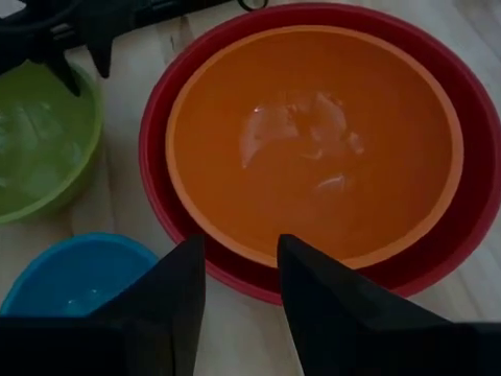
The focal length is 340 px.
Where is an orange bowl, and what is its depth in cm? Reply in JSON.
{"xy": [315, 140], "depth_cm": 32.1}
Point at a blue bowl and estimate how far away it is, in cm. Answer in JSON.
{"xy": [86, 269], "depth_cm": 30.4}
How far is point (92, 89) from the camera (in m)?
0.329
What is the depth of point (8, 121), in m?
0.383
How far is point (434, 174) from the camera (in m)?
0.239
